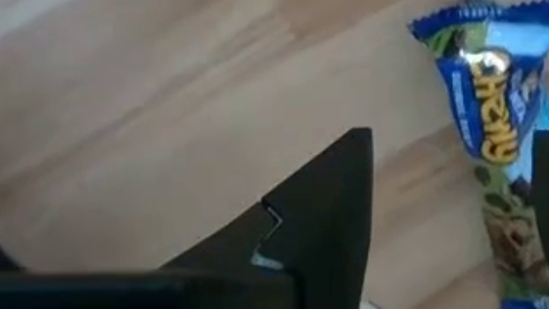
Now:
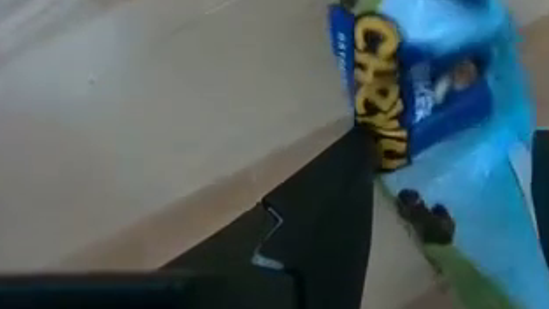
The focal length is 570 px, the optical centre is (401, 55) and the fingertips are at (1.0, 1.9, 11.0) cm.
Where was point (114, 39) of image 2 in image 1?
[290, 79]
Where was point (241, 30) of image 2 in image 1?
[371, 73]
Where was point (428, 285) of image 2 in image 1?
[487, 255]
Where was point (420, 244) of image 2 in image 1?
[485, 222]
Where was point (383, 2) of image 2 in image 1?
[487, 41]
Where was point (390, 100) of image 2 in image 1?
[502, 109]
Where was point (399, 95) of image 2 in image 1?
[505, 105]
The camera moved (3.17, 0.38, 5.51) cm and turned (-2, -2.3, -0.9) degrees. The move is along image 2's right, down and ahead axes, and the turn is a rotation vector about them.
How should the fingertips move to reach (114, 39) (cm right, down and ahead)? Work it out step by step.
Same point in image 1: (290, 79)
Lens distortion: small
Without the rotation = (290, 79) rotated by (2, 2.3, 0.9) degrees = (313, 57)
Parallax in x = 313 - 114 = 199 px
Pixels from centre = 313 - 401 = -88 px
Depth = (focal length × move right - pixels from centre × move ahead) / parallax = (570 × 3.17 - (-88) × 5.51) / 199 = (1806.9 - (-484.88)) / 199 = 2291.78 / 199 = 11.5 cm
Right of the camera = (x - centre x) × depth / focal length = (114 - 401) × 11.5 / 570 = -5.8 cm
Down from the camera = (y - centre y) × depth / focal length = (39 - 55) × 11.5 / 570 = -0.3 cm
Offset = (right, down, depth) - fingertips = (-5.8, -0.3, 11.5) - (1.0, 1.9, 11.0) = (-6.8, -2.2, 0.5) cm
Between the fingers? no
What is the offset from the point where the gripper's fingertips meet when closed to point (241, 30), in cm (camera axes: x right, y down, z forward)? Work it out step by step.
Same point in image 1: (371, 73)
Lens distortion: small
Without the rotation = (371, 73) rotated by (2, 2.3, 0.9) degrees = (394, 53)
Parallax in x = 394 - 241 = 153 px
Pixels from centre = 394 - 401 = -7 px
Depth = (focal length × move right - pixels from centre × move ahead) / parallax = (570 × 3.17 - (-7) × 5.51) / 153 = (1806.9 - (-38.57)) / 153 = 1845.47 / 153 = 12.1 cm
Right of the camera = (x - centre x) × depth / focal length = (241 - 401) × 12.1 / 570 = -3.4 cm
Down from the camera = (y - centre y) × depth / focal length = (30 - 55) × 12.1 / 570 = -0.5 cm
Offset = (right, down, depth) - fingertips = (-3.4, -0.5, 12.1) - (1.0, 1.9, 11.0) = (-4.4, -2.4, 1.1) cm
Between the fingers? no
